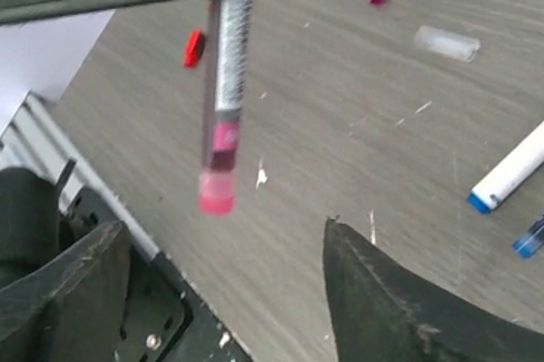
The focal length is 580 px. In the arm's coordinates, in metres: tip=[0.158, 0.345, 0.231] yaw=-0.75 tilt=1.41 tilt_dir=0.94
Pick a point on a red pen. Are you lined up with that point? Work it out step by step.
Red pen: pixel (222, 37)
Where the gripper would land if lowered vertically: (478, 353)
Error right in the image: about 0.022 m (measured parallel to the ground, though from here the point appears left of the landing spot)
Error up in the image: about 0.033 m
Image right, in the arm's axes = (cos(yaw), sin(yaw)) = (cos(-0.75), sin(-0.75)) = (0.732, -0.682)
Image up, in the arm's axes = (-sin(yaw), cos(yaw)) = (0.682, 0.732)
Move = error right * image right + error up * image up = 0.022 * (0.732, -0.682) + 0.033 * (0.682, 0.732) = (0.039, 0.009) m
Target = tip + move = (0.158, 0.345) + (0.039, 0.009) = (0.197, 0.354) m
Length of the move = sqrt(0.039^2 + 0.009^2) = 0.040 m
Lined up (within 0.02 m)? 0.040 >= 0.02, so no
